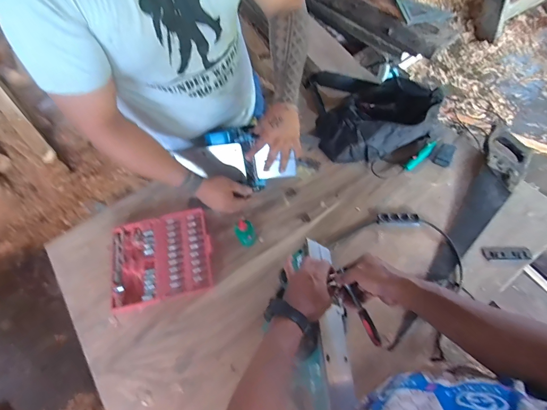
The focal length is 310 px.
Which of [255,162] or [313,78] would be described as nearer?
[255,162]

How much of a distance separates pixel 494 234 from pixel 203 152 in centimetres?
78.4

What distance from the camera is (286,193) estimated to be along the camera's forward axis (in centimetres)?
90.7

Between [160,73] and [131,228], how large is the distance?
439 mm

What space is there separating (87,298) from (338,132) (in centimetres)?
81.1

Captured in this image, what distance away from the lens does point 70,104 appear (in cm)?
61.4

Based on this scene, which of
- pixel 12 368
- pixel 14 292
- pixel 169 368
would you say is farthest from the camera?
pixel 14 292

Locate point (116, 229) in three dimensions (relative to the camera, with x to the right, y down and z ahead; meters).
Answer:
(-0.444, 0.070, 0.882)

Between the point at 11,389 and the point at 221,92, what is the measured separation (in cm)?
163.6

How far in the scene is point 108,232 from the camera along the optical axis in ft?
2.928

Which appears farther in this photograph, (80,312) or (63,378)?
(63,378)

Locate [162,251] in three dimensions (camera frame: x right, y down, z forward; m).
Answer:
(-0.298, 0.125, 0.842)

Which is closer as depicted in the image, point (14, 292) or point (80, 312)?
point (80, 312)

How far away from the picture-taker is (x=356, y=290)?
1.964ft

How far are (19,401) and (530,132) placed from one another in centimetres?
294.3

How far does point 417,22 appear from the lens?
184.9 cm

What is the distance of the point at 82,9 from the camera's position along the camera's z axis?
50.7cm

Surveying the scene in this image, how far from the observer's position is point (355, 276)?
0.560 m

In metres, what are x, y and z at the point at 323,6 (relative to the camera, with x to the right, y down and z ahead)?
(0.369, -1.464, 2.299)

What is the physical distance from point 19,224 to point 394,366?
6.522ft

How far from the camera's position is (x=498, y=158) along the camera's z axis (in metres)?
0.870

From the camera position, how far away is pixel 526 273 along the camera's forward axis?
128.4cm

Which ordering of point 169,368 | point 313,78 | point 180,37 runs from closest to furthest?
point 180,37 < point 169,368 < point 313,78
